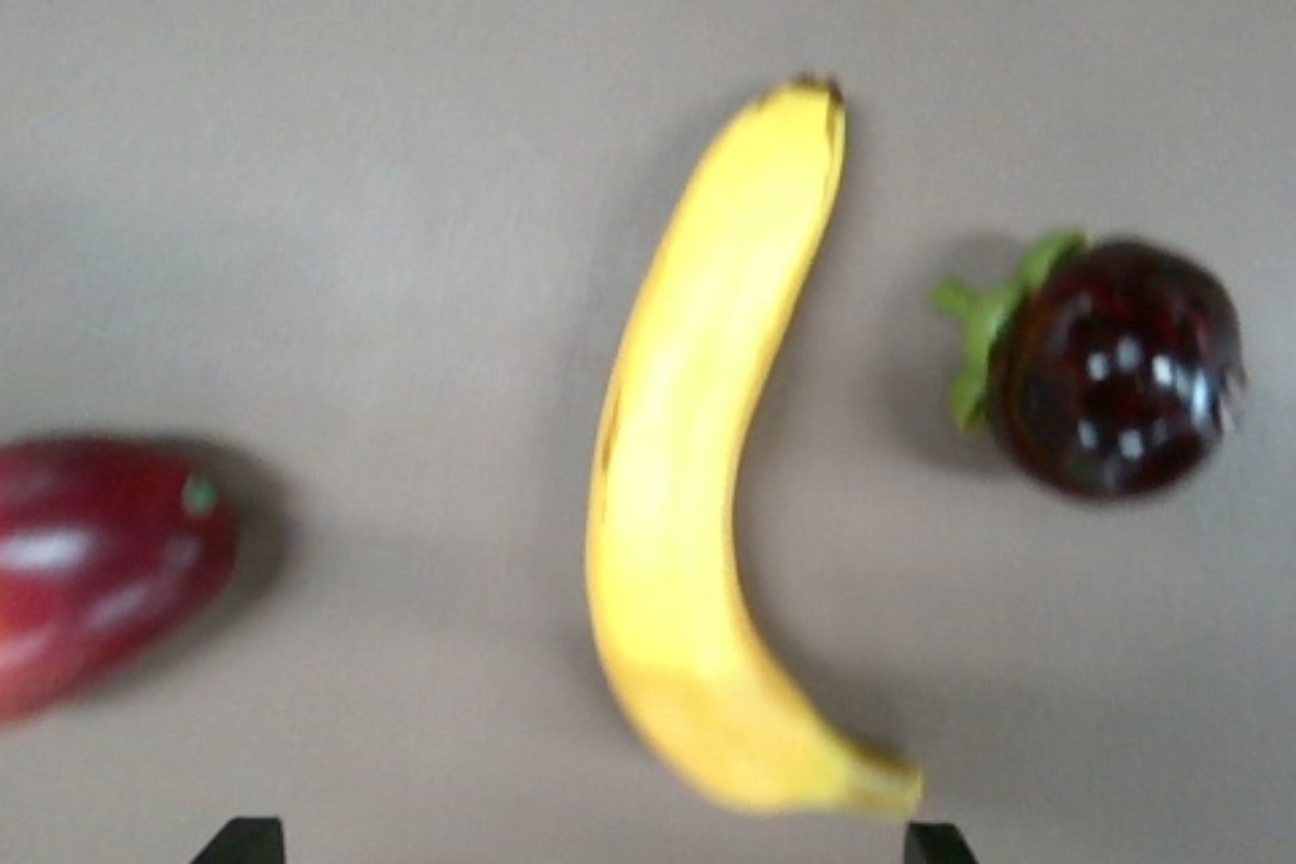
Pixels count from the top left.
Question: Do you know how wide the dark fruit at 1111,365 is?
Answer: Probably around 5.3 centimeters.

